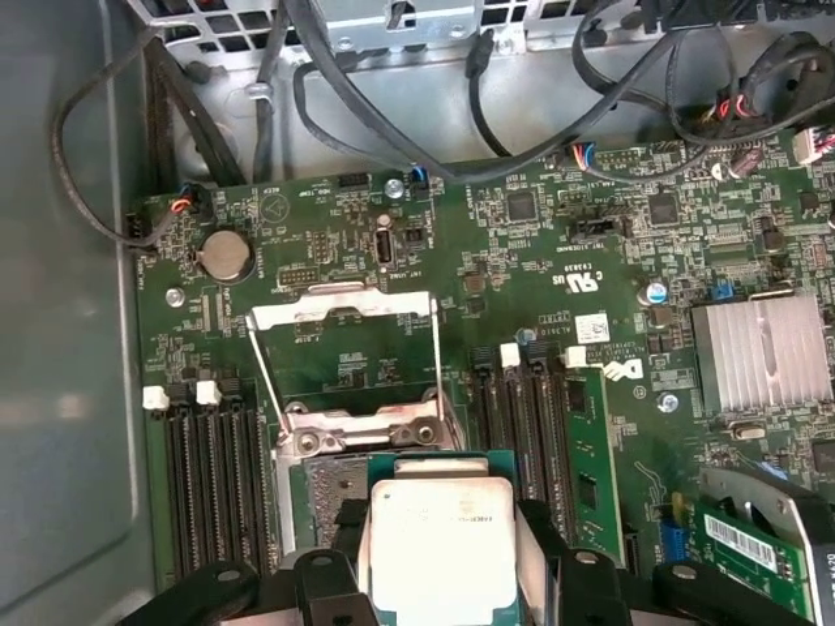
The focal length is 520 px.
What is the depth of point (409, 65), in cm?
23.3
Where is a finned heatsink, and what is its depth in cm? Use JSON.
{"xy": [761, 348], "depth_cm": 19.6}
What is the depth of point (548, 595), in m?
0.109
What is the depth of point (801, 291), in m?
0.209
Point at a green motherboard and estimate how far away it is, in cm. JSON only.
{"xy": [569, 361], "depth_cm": 18.9}
